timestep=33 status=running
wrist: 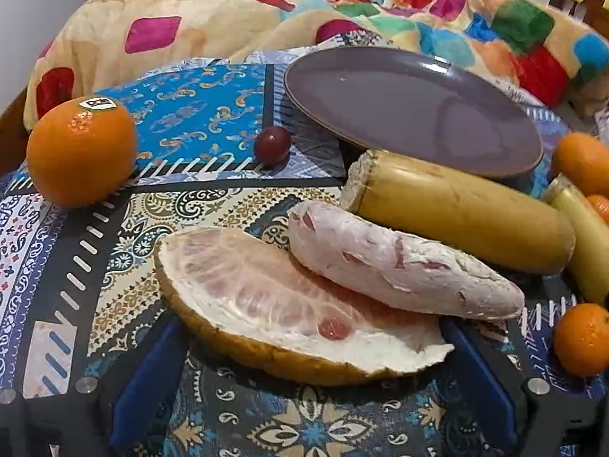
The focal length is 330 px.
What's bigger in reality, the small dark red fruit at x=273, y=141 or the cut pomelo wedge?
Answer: cut pomelo wedge
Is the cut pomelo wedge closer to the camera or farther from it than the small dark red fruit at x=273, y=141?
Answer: closer
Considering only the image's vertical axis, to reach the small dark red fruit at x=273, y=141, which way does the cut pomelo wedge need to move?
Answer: up
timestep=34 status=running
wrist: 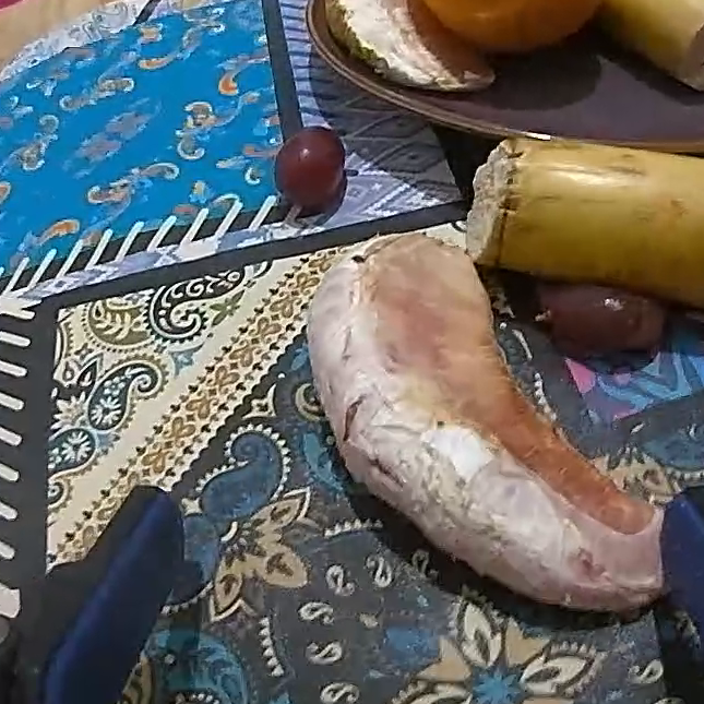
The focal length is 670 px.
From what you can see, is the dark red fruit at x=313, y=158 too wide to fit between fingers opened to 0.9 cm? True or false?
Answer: true
